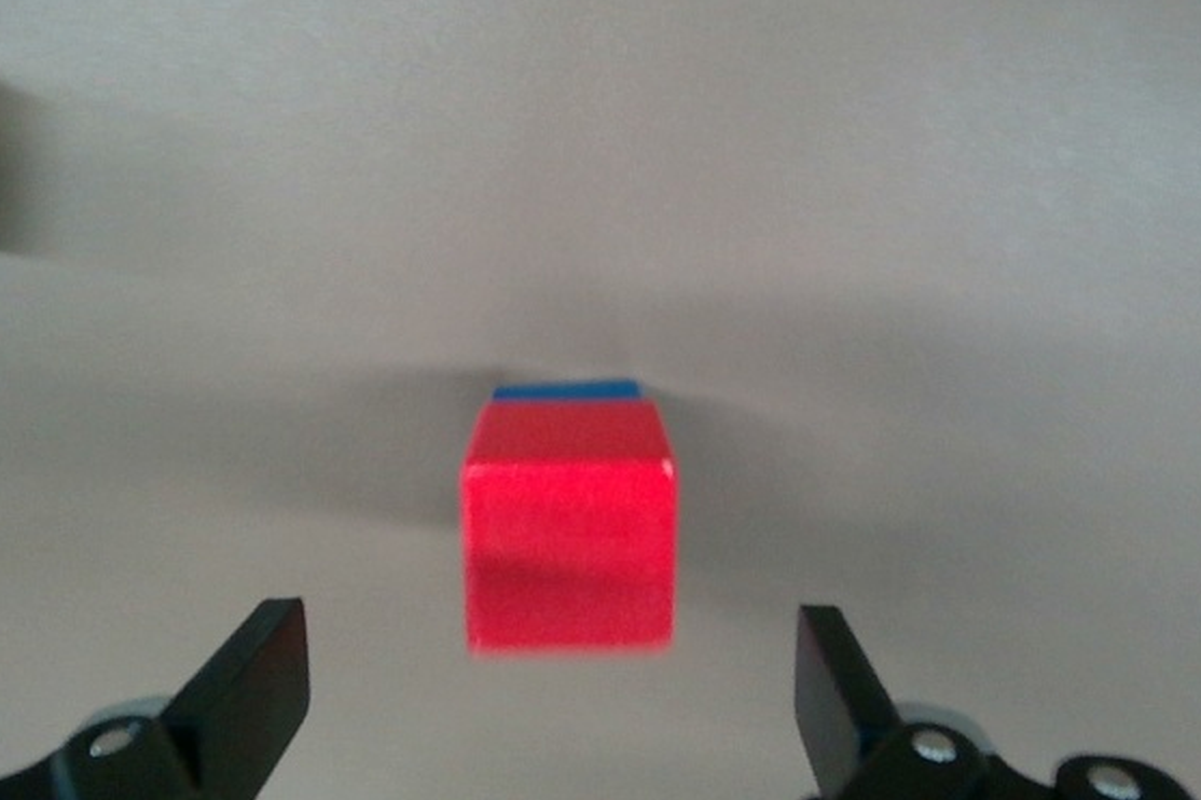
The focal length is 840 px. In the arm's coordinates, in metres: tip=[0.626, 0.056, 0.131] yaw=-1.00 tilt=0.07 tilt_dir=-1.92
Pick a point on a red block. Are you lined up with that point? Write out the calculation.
Red block: at (570, 481)
Where the gripper would land: (562, 533)
Gap right in the picture ≈ 0.003 m
Gap up in the picture ≈ 0.014 m
Picture right, in the arm's axes = (cos(yaw), sin(yaw)) = (cos(-1.00), sin(-1.00)) = (0.540, -0.841)
Picture up, in the arm's axes = (-sin(yaw), cos(yaw)) = (0.841, 0.540)
Move = gap right × picture right + gap up × picture up = 0.003 × (0.540, -0.841) + 0.014 × (0.841, 0.540) = (0.013, 0.005) m
Target = tip + move = (0.626, 0.056) + (0.013, 0.005) = (0.639, 0.061) m
Distance to move = √(0.013² + 0.005²) = 0.014 m
Lined up (within 0.02 m)? 0.014 < 0.02, so yes
